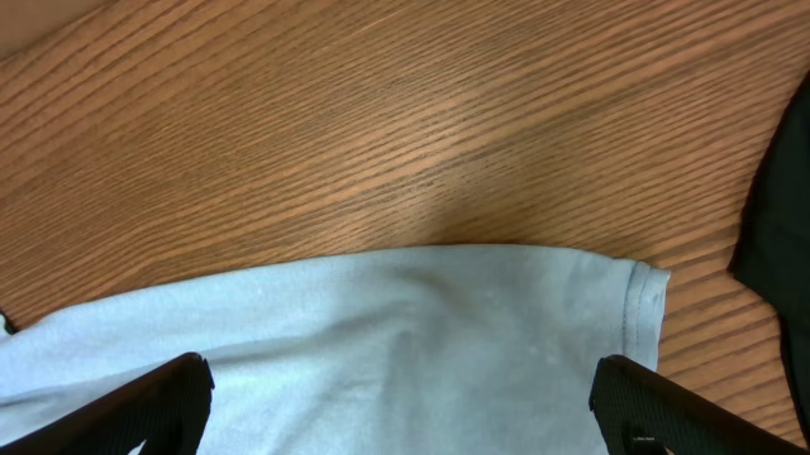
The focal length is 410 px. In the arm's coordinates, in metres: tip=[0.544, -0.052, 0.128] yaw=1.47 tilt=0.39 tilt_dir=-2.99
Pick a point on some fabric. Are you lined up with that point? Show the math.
Fabric: pixel (411, 349)
Going straight down, the gripper lands at: (426, 277)
Gap right in the image ≈ -0.008 m
Gap up in the image ≈ -0.040 m
Image right, in the arm's axes = (cos(yaw), sin(yaw)) = (cos(1.47), sin(1.47)) = (0.101, 0.995)
Image up, in the arm's axes = (-sin(yaw), cos(yaw)) = (-0.995, 0.101)
Move = gap right · image right + gap up · image up = -0.008 · (0.101, 0.995) + (-0.040) · (-0.995, 0.101) = (0.039, -0.012) m
Target = tip + move = (0.544, -0.052) + (0.039, -0.012) = (0.583, -0.064) m
Length of the move = √(0.039² + (-0.012)²) = 0.041 m
Lined up (within 0.02 m)? 0.041 ≥ 0.02, so no
